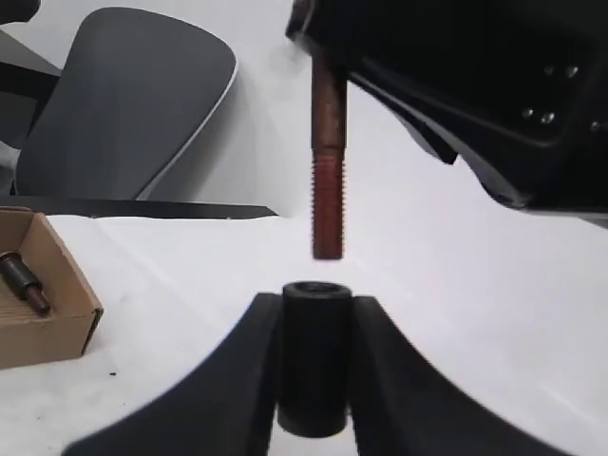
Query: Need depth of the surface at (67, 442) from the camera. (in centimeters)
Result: It's about 26.4 cm away.
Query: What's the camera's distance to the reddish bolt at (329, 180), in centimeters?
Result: It's 11.8 cm away.
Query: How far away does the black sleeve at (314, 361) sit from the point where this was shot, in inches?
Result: Its depth is about 4.2 in.
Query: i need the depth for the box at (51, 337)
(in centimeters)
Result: It's 31.0 cm away.
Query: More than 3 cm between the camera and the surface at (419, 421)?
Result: yep
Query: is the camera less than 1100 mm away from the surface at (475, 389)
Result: yep
